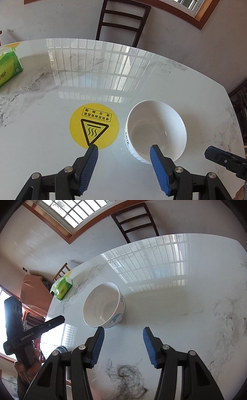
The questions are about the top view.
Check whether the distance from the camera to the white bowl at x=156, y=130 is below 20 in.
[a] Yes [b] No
[a]

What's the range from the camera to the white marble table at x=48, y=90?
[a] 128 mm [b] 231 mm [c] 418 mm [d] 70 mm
[b]

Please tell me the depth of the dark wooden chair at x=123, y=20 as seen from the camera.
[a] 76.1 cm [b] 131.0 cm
[a]

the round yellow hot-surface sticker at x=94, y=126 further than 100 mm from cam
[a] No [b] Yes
[b]

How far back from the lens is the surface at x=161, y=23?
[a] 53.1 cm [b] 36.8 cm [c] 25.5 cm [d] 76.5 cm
[d]

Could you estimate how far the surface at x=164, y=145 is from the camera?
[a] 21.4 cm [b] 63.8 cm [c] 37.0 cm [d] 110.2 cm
[a]

